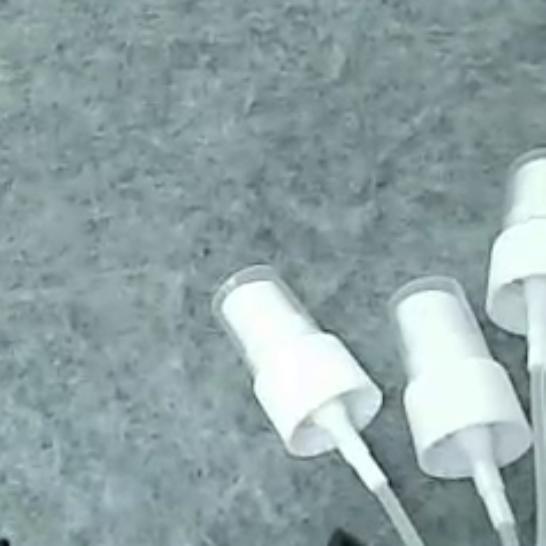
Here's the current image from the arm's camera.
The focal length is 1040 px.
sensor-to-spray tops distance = 19.3 centimeters.
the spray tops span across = 1.9 centimeters.
